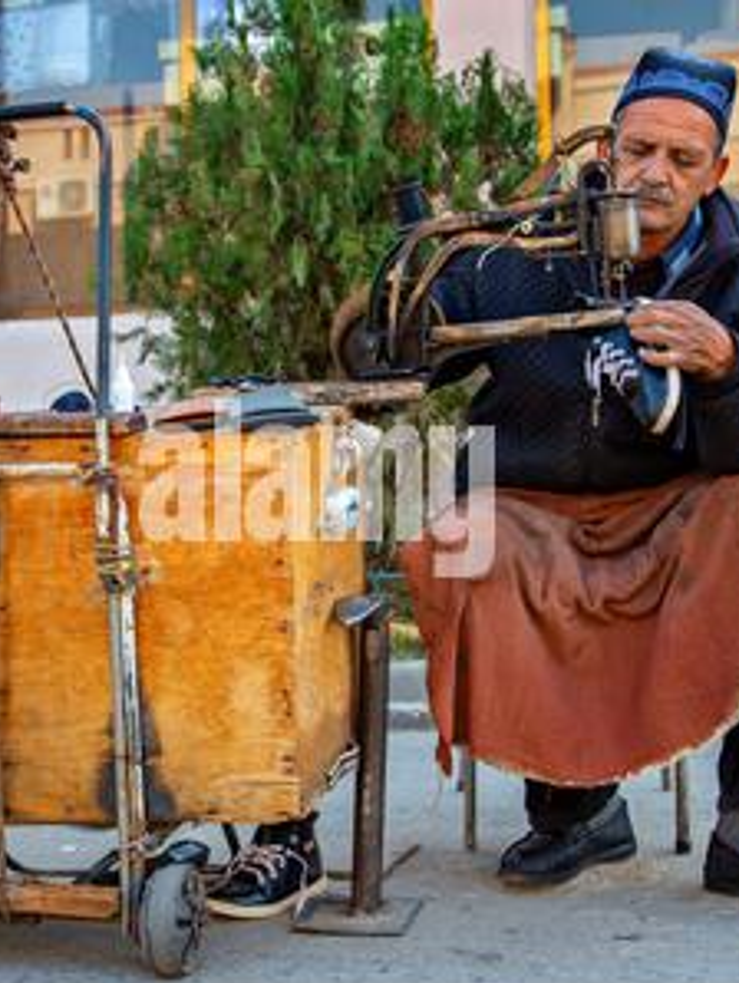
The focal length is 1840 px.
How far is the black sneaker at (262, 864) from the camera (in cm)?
328.1
